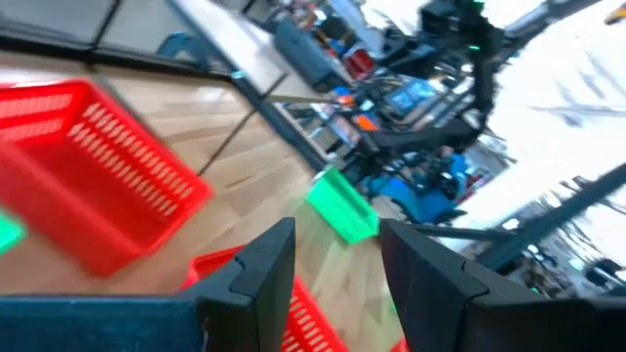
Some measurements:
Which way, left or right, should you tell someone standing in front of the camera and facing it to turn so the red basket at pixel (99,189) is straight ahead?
Right
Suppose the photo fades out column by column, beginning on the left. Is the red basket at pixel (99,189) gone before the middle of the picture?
Yes
